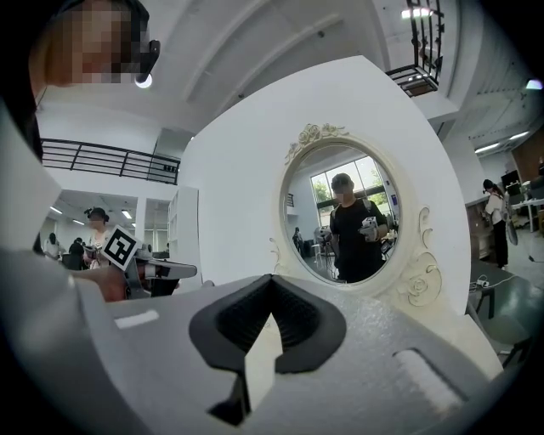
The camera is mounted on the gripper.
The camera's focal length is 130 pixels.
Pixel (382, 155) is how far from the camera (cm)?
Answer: about 31.1 cm
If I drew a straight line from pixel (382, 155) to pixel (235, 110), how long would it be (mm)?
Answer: about 1313 mm
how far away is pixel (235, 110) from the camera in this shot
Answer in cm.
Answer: about 102.0 cm
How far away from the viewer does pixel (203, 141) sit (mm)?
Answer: about 1569 mm
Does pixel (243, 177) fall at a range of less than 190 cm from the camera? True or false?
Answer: true
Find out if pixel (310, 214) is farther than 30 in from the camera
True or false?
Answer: false
